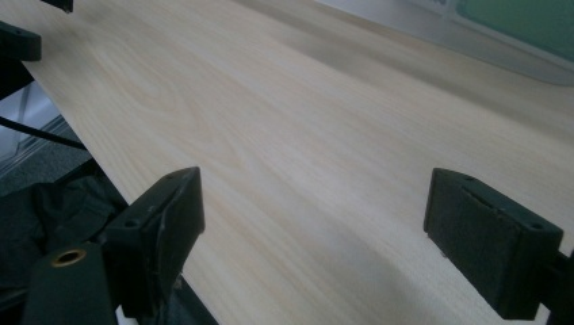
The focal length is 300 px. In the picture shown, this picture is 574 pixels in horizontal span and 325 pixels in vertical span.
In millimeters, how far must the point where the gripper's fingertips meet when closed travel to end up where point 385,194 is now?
63

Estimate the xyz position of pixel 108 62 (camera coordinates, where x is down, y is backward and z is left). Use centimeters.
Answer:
(-8.9, -26.3, 16.0)

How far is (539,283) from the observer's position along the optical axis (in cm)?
6.6

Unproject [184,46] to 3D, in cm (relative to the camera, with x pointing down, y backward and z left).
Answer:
(-10.0, -25.4, 8.8)

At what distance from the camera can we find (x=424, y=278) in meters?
0.13

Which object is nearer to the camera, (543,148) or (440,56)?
(543,148)

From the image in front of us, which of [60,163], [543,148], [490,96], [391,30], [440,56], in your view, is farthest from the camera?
[60,163]

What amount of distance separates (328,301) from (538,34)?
0.596 ft

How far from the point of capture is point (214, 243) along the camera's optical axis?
161mm

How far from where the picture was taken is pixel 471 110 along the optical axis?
172mm

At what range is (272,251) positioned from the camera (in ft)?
0.50

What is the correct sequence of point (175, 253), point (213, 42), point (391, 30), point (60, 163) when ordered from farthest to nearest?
point (60, 163) → point (213, 42) → point (391, 30) → point (175, 253)

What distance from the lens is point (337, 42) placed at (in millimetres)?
221

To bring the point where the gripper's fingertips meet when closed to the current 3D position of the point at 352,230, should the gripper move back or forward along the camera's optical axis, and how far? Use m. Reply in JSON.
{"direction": "forward", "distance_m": 0.038}

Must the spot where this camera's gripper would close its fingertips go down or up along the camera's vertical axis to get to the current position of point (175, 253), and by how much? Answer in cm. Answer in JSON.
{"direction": "down", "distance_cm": 1.7}

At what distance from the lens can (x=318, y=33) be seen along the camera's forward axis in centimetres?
23.1

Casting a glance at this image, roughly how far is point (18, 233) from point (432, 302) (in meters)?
0.36

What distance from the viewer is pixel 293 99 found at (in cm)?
20.1

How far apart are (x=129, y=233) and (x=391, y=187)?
0.430ft

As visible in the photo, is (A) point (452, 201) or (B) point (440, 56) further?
(B) point (440, 56)

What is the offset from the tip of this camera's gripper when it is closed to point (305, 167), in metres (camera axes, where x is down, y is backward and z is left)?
(-0.004, -0.061, -0.002)

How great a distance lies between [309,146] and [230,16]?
161 mm

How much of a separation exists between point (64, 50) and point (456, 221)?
35.8cm

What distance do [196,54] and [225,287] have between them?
7.35 inches

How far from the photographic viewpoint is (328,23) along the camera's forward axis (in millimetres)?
235

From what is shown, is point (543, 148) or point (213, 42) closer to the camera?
point (543, 148)

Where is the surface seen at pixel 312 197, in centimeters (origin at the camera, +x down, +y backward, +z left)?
(1.9, -16.4, -1.4)
